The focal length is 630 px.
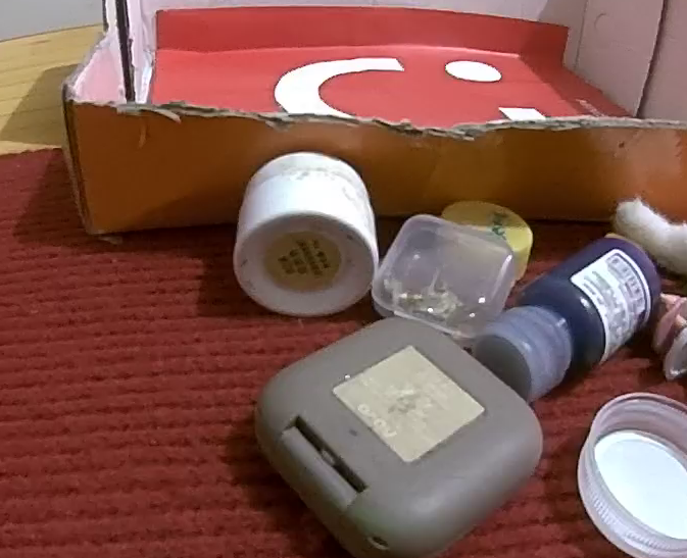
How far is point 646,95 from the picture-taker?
0.318 meters

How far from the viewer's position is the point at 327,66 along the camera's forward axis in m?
0.331

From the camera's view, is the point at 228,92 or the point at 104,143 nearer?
the point at 104,143

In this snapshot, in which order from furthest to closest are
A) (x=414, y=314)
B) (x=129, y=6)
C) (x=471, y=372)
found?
1. (x=129, y=6)
2. (x=414, y=314)
3. (x=471, y=372)

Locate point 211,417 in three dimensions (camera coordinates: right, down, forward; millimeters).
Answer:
(-29, 30, 133)

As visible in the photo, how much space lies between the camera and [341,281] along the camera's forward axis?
157 millimetres

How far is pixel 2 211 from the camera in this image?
0.664ft

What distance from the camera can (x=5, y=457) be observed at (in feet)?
0.389

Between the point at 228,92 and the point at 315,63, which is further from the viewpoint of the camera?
the point at 315,63

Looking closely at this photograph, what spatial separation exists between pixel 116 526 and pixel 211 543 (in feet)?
0.064

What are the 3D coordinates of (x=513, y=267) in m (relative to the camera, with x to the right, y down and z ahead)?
(0.046, -0.004, 0.165)

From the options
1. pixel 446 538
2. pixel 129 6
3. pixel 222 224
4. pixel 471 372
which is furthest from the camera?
pixel 129 6

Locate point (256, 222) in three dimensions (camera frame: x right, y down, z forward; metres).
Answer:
(-0.020, -0.013, 0.145)

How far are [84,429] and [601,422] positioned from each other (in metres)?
0.116

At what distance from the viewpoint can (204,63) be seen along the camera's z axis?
0.328 m

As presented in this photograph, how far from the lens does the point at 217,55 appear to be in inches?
13.37

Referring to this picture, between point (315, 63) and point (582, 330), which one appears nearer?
point (582, 330)

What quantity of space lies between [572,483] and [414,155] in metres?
0.094

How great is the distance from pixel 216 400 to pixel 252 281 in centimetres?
3.3

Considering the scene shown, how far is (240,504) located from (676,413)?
0.341 feet

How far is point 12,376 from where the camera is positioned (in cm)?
13.8

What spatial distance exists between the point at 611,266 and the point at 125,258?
0.137 metres

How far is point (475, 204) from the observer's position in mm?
195
